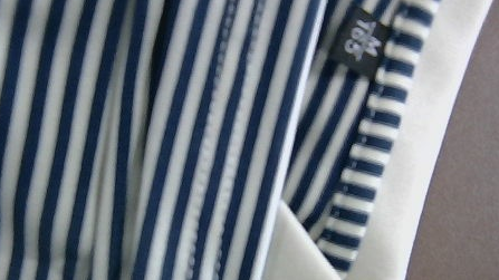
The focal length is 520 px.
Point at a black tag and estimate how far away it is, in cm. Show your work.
Location: (361, 39)
Endpoints: (348, 67), (375, 19)
Apparent size = √((375 - 348)² + (67 - 19)²) = 55 px
True size ≈ 1.5 cm
Depth = focal length × true size / apparent size = 520 × 1.5 / 55 = 14.2 cm
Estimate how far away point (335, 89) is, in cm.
14.9
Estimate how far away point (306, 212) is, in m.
0.152
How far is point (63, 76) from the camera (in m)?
0.126
